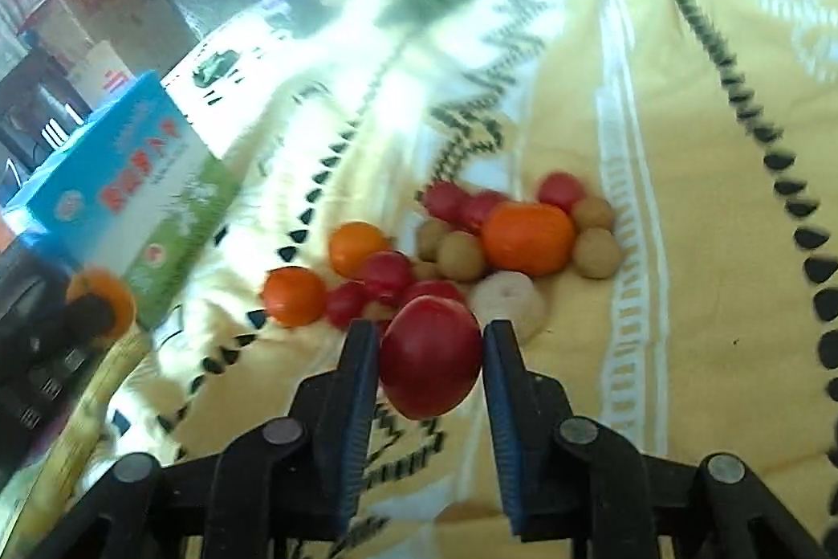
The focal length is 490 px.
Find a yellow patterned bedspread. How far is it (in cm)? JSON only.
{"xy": [816, 91], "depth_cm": 21.6}
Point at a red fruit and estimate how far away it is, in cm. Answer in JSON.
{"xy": [433, 348], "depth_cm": 11.0}
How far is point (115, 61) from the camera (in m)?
1.473
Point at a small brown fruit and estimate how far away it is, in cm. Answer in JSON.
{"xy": [598, 255], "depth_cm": 21.4}
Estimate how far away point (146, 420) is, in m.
0.270
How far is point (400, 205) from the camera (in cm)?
33.9
